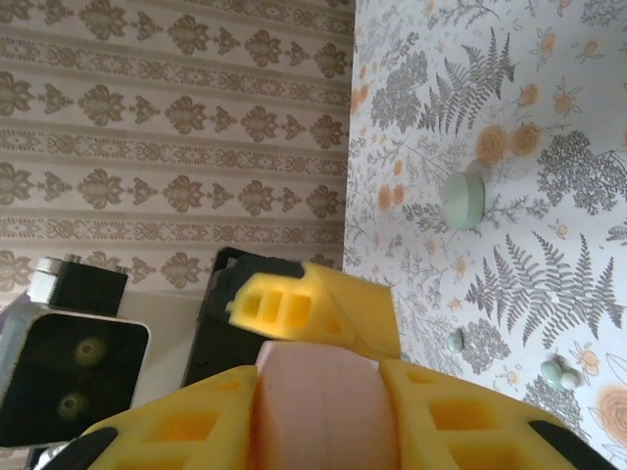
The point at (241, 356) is 0.266 meters above the tabletop.
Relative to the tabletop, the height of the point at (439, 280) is 0.000 meters.
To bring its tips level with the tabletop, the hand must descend 0.258 meters.
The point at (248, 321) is 0.268 meters above the tabletop.
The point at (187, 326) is 0.288 meters above the tabletop.
